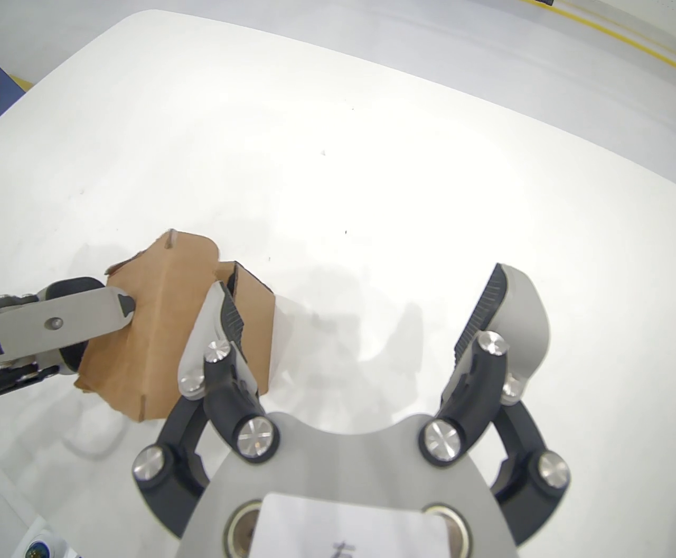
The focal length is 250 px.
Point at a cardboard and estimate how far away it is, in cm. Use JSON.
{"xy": [130, 365], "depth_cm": 10.9}
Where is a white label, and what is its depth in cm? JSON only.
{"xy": [292, 526], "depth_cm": 4.4}
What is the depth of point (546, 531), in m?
0.164
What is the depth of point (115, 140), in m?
0.294
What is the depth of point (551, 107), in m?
1.263
